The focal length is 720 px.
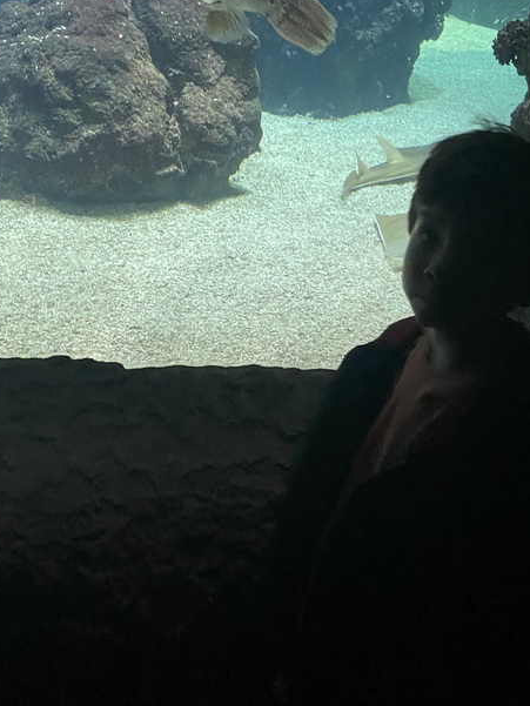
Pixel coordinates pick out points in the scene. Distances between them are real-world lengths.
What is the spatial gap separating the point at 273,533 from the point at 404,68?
1188 cm

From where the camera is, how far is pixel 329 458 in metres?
1.77

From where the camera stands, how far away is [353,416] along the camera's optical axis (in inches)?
69.0

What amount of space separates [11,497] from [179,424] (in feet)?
1.48

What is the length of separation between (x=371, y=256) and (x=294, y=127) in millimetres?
5301

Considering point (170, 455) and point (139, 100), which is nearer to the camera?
point (170, 455)

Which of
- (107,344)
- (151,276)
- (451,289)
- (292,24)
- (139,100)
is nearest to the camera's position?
(451,289)

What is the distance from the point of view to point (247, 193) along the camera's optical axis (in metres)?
7.66

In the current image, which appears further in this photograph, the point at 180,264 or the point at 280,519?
the point at 180,264

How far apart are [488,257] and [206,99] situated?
6.61 metres

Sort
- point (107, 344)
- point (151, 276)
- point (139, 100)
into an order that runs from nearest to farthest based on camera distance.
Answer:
point (107, 344), point (151, 276), point (139, 100)

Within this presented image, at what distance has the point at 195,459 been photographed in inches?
73.1

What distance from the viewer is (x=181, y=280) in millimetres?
5357

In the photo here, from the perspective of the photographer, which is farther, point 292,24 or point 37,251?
point 37,251

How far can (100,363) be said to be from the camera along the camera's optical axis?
2131 millimetres

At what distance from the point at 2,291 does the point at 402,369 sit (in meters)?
3.88

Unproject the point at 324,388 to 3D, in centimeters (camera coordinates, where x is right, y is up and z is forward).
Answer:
(16, -9, 200)

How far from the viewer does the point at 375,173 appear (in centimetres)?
694

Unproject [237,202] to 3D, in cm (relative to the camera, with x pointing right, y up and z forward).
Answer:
(-28, 157, 736)

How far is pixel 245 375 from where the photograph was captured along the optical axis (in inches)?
82.4

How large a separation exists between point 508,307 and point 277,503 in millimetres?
717

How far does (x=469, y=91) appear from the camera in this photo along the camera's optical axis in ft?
40.8

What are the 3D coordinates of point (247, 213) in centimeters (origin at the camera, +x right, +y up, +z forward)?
(-18, 140, 707)
